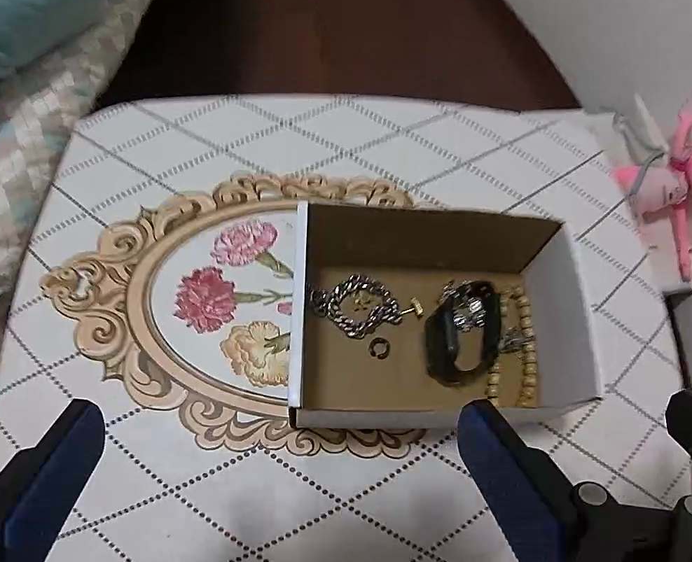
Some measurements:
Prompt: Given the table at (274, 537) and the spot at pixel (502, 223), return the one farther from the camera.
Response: spot at pixel (502, 223)

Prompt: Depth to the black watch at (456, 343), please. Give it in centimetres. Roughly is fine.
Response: 26

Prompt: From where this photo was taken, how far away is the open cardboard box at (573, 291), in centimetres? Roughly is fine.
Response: 25

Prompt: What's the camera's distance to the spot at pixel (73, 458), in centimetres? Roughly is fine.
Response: 8

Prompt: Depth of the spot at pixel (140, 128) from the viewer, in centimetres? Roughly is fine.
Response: 35

